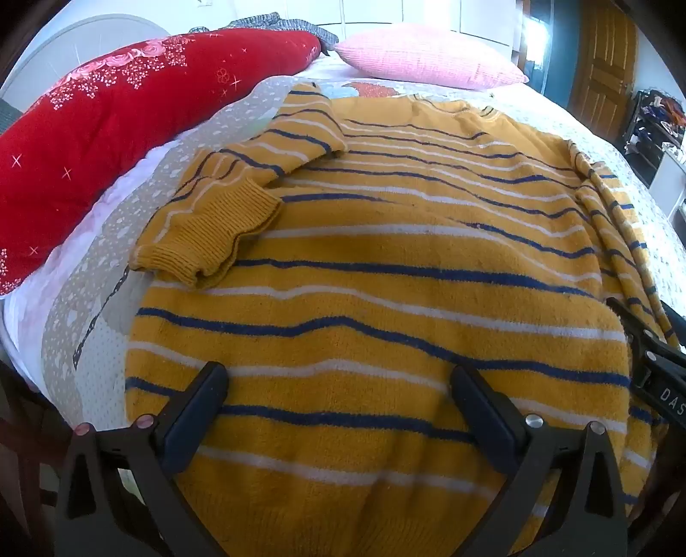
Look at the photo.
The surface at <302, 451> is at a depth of 8.1 centimetres.
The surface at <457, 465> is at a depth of 7.7 centimetres.
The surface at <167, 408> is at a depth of 6.7 centimetres.
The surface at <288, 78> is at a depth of 45.2 centimetres.
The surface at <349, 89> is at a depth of 37.9 centimetres.
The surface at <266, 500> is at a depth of 7.1 centimetres.
